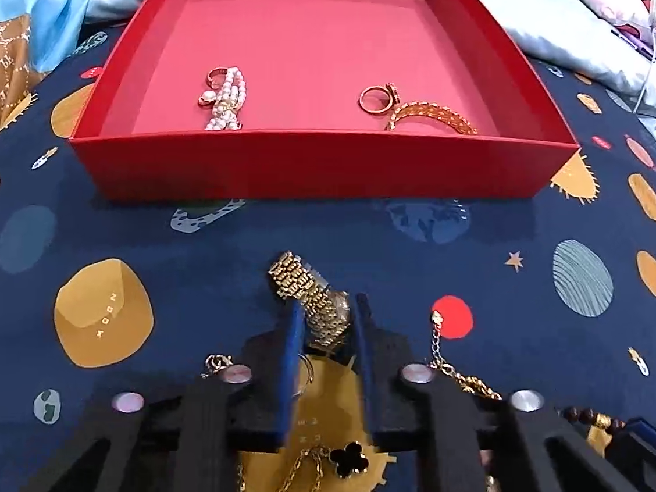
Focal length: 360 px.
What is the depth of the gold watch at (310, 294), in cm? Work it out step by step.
True size ≈ 4.1 cm
Opposite edges: (284, 252), (341, 341)
Size in the image = sqrt((341 - 284)^2 + (341 - 252)^2) = 106 px
Depth = focal length * true size / size in the image = 360 * 4.1 / 106 = 13.9 cm
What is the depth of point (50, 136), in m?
0.18
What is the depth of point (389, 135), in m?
0.13
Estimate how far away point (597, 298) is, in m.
0.15
